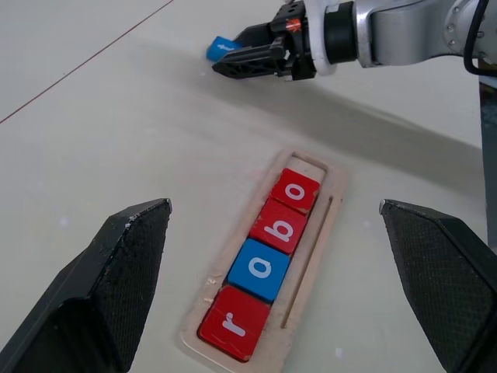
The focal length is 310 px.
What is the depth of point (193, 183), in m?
0.23
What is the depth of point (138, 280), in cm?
7.6
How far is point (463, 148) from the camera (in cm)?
30.0
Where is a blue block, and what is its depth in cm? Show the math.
Pixel: (259, 267)
Edge pixels: (236, 258), (282, 281)
Apparent size = sqrt((282 - 236)**2 + (281 - 258)**2) = 51 px
Actual size ~ 3.1 cm
Depth = focal length * actual size / apparent size = 310 * 3.1 / 51 = 18.8 cm
